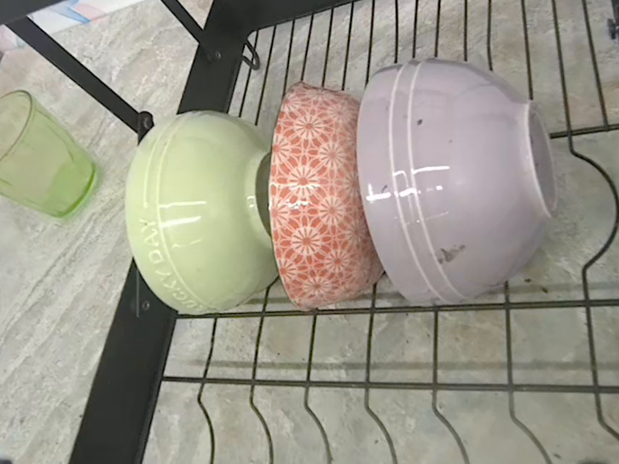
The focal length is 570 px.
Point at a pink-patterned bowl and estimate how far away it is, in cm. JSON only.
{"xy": [331, 267], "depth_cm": 26.9}
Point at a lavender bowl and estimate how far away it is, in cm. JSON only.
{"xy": [455, 171], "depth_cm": 23.1}
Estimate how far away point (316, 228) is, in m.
0.26
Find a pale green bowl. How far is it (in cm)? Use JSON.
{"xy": [194, 196], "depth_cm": 29.6}
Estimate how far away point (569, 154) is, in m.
0.33
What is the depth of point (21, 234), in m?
0.55
